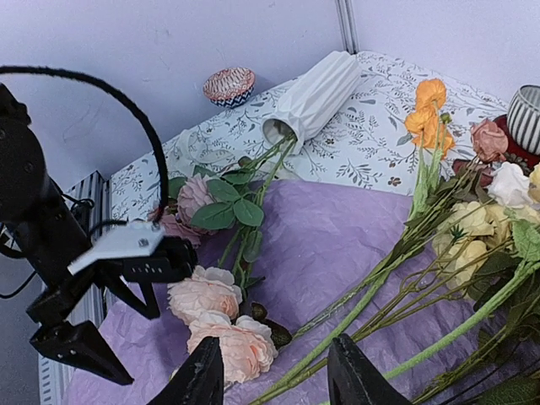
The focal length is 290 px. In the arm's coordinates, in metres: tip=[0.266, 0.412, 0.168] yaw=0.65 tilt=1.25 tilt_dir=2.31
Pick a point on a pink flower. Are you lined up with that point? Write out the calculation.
Pink flower: at (211, 290)
Where the gripper would land if lowered straight down: (323, 393)
Offset right in the picture ≈ -0.080 m
Offset up in the picture ≈ 0.083 m
Picture right, in the arm's axes = (cos(yaw), sin(yaw)) = (cos(0.65), sin(0.65)) = (0.796, 0.605)
Picture up, in the arm's axes = (-sin(yaw), cos(yaw)) = (-0.605, 0.796)
Move = offset right × picture right + offset up × picture up = -0.080 × (0.796, 0.605) + 0.083 × (-0.605, 0.796) = (-0.114, 0.018) m
Target = tip + move = (0.266, 0.412) + (-0.114, 0.018) = (0.152, 0.430) m
Length of the move = √((-0.114)² + 0.018²) = 0.115 m
Lined up (within 0.02 m)? 0.115 ≥ 0.02, so no
